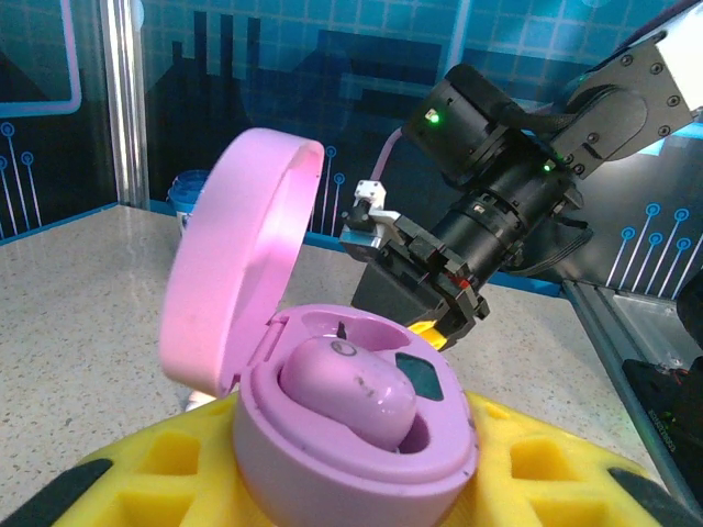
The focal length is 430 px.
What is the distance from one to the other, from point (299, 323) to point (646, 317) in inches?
24.45

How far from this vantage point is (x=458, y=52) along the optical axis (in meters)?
0.571

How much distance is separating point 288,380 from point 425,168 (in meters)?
0.606

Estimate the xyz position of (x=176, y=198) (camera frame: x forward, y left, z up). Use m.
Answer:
(0.449, 0.185, 0.068)

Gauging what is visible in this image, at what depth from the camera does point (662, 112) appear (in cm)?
25.7

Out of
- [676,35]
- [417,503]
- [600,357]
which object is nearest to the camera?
[417,503]

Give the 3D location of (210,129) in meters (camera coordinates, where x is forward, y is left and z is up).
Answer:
(0.690, 0.229, 0.217)

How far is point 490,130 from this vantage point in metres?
0.300

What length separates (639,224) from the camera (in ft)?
1.946

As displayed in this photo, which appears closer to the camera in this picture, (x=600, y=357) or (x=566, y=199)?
(x=566, y=199)

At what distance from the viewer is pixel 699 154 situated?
54.8 centimetres

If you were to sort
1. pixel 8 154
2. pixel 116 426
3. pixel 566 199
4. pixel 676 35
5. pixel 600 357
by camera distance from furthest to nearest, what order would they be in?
pixel 8 154, pixel 600 357, pixel 566 199, pixel 116 426, pixel 676 35

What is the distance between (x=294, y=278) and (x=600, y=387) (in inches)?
13.77

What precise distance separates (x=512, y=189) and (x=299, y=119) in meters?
0.434

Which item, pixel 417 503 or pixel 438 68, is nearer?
pixel 417 503

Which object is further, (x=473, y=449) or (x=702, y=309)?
(x=702, y=309)

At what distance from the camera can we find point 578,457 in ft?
0.207

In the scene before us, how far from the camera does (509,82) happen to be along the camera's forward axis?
571 mm

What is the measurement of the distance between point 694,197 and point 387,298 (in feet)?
1.727

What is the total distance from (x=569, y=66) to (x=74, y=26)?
26.55 inches

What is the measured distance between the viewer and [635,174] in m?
0.571

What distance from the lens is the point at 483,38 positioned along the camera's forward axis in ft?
1.833

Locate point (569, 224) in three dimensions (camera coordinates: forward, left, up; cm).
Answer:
(35.1, -18.0, 3.2)
